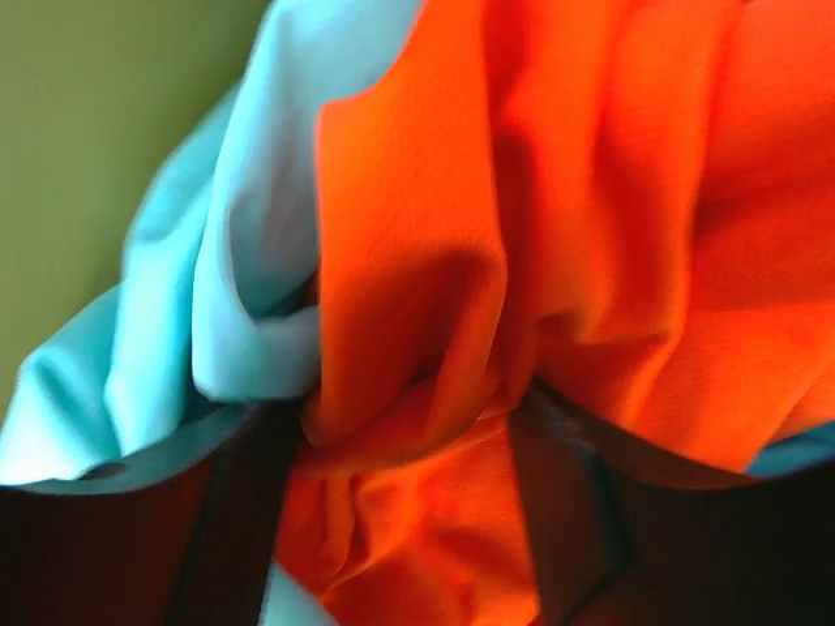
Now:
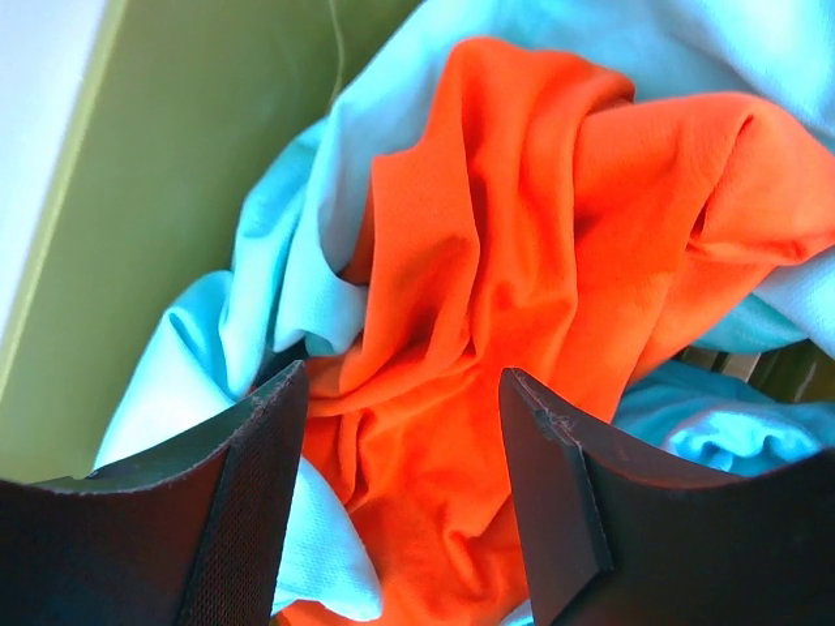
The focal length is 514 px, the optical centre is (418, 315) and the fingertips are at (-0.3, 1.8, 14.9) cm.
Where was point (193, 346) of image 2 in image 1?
[75, 401]
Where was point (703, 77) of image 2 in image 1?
out of view
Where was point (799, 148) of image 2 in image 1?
out of view
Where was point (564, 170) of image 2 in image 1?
[689, 113]
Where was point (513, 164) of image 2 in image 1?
[585, 107]
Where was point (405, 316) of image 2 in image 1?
[385, 361]
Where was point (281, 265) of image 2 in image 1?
[187, 285]
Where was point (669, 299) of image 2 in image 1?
out of view
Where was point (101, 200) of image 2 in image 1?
out of view
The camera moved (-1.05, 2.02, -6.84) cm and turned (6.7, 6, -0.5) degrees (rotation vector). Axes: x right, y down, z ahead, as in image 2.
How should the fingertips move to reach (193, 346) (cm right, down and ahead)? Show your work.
Match in image 1: (75, 401)
Lens distortion: small
Without the rotation = (75, 401) rotated by (-6.7, -6, 0.5) degrees = (-22, 471)
Disparity in x = -22 − 193 = -215 px
Pixels from centre = -22 − 418 = -440 px
Depth = (focal length × move right − pixels from centre × move ahead) / disparity = (514 × (-1.05) − (-440) × (-6.84)) / (-215) = (-539.7 − 3009.6) / (-215) = -3549.3 / (-215) = 16.5 cm
Right of the camera = (x − centre x) × depth / focal length = (193 − 418) × 16.5 / 514 = -7.2 cm
Down from the camera = (y − centre y) × depth / focal length = (346 − 315) × 16.5 / 514 = 1.0 cm
From the fingertips = (right, down, depth) − fingertips = (-7.2, 1.0, 16.5) − (-0.3, 1.8, 14.9) = (-6.9, -0.8, 1.6) cm
Between the fingers? no
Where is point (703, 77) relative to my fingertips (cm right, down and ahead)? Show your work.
Match in image 1: out of view, so can't triangulate
Depth ≈ 17.1 cm
Right of the camera = (x − centre x) × depth / focal length = (703 − 418) × 17.1 / 514 = 9.5 cm
Down from the camera = (y − centre y) × depth / focal length = (77 − 315) × 17.1 / 514 = -7.9 cm
From the fingertips = (right, down, depth) − fingertips = (9.5, -7.9, 17.1) − (-0.3, 1.8, 14.9) = (9.8, -9.7, 2.2) cm
Between the fingers? no
